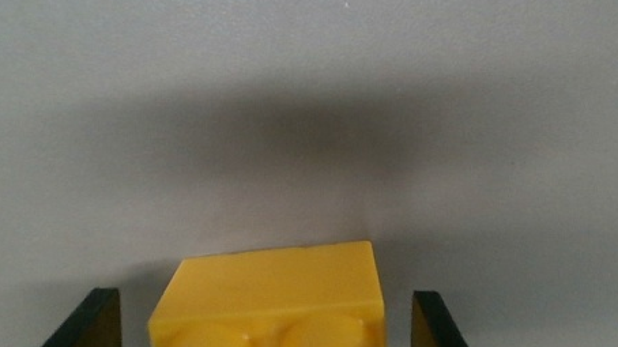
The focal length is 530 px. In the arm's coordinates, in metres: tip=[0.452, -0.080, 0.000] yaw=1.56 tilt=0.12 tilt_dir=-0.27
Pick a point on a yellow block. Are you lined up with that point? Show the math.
Yellow block: at (270, 317)
Going straight down, the gripper lands at: (267, 304)
Error right in the image ~ 0.004 m
Error up in the image ~ 0.014 m (as if seen from straight overhead; perspective puts the point's pixel below the landing spot)
Image right, in the arm's axes = (cos(yaw), sin(yaw)) = (cos(1.56), sin(1.56)) = (0.011, 1.000)
Image up, in the arm's axes = (-sin(yaw), cos(yaw)) = (-1.000, 0.011)
Move = error right * image right + error up * image up = 0.004 * (0.011, 1.000) + 0.014 * (-1.000, 0.011) = (-0.014, 0.004) m
Goal = tip + move = (0.452, -0.080) + (-0.014, 0.004) = (0.438, -0.076) m
Length of the move = sqrt((-0.014)**2 + 0.004**2) = 0.015 m
Lined up (within 0.02 m)? 0.015 < 0.02, so yes
